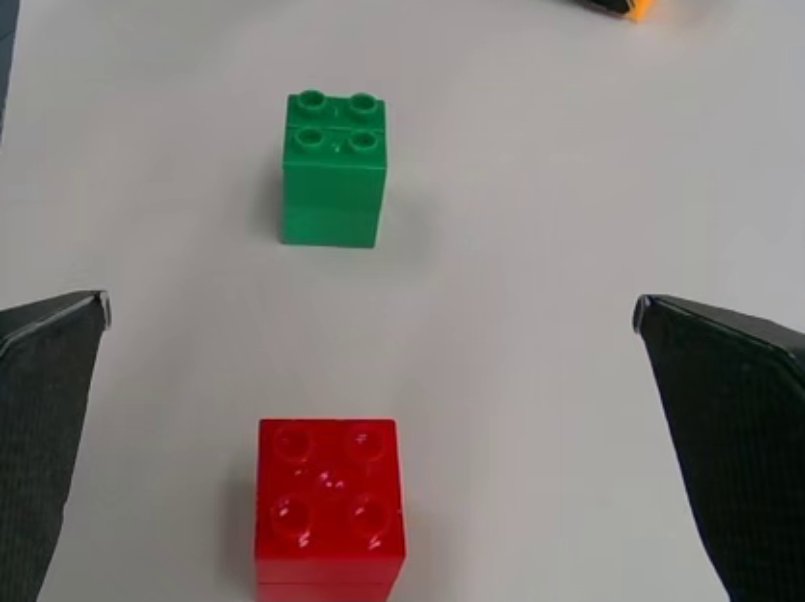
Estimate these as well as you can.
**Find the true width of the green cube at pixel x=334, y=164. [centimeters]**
3.0

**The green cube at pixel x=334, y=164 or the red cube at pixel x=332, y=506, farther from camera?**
green cube

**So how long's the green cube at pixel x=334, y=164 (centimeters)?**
4.6

